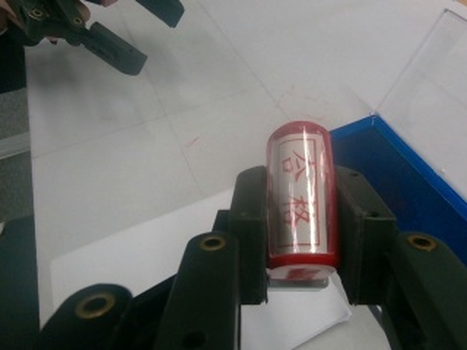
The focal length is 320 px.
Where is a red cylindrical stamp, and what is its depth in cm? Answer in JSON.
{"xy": [302, 239], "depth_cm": 8.2}
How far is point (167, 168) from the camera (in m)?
0.24
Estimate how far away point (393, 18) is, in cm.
37.3
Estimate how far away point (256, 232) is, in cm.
7.5
